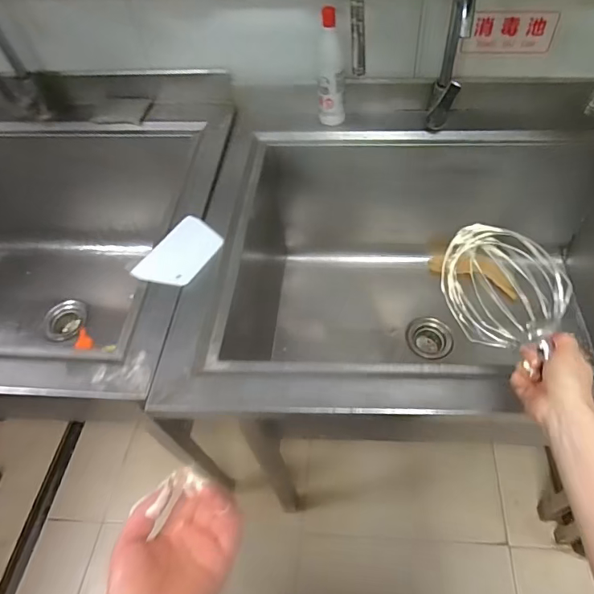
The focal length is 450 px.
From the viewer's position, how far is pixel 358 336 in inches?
50.48

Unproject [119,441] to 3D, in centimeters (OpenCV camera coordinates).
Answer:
(-57.6, 47.3, 155.8)

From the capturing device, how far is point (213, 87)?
1082mm

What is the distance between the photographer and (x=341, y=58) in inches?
35.63

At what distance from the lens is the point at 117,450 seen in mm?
1549

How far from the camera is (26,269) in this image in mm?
1370

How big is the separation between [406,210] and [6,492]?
146.0 cm

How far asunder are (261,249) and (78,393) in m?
0.551

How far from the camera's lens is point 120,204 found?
1.438 m

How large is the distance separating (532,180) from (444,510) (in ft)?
3.250

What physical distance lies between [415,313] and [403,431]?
419mm

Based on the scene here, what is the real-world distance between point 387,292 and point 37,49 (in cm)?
102.8

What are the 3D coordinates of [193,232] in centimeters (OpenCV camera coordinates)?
(-18.6, -11.9, 83.8)

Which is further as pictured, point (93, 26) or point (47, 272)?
point (47, 272)

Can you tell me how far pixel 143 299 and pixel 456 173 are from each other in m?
0.808

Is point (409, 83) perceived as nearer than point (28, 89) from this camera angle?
Yes

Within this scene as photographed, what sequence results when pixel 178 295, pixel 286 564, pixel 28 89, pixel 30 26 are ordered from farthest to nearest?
pixel 286 564
pixel 28 89
pixel 30 26
pixel 178 295

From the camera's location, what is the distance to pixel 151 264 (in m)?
0.799

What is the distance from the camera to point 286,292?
123.5 centimetres

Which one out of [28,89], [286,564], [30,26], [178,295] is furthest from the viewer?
[286,564]

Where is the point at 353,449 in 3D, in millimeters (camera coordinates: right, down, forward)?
(183, 480, 1424)

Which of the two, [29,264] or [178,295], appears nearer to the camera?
[178,295]

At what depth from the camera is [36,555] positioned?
1.395 m
